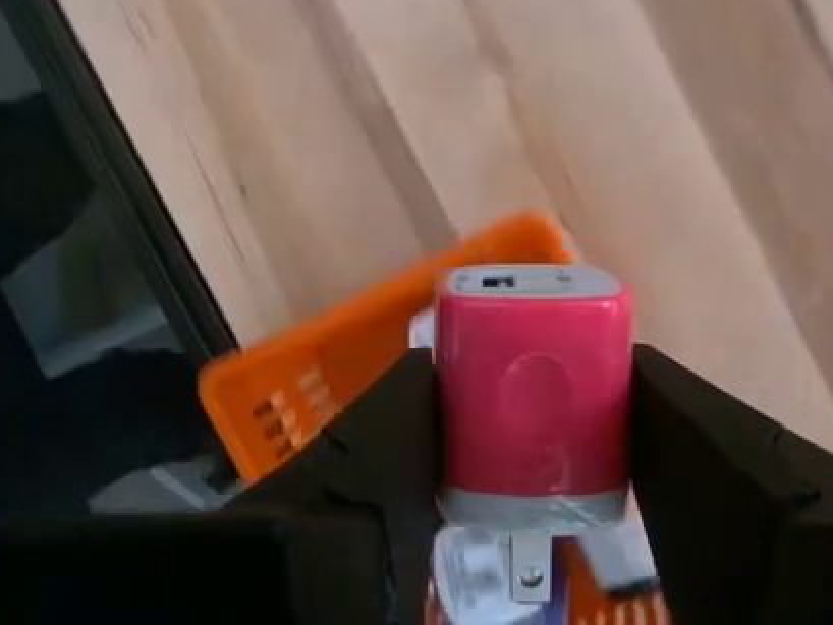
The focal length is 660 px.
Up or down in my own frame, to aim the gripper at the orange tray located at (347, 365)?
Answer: Down
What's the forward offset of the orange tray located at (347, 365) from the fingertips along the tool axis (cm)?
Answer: 11.8 cm
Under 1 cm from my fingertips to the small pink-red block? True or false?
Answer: False
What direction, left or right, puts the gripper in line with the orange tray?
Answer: Left
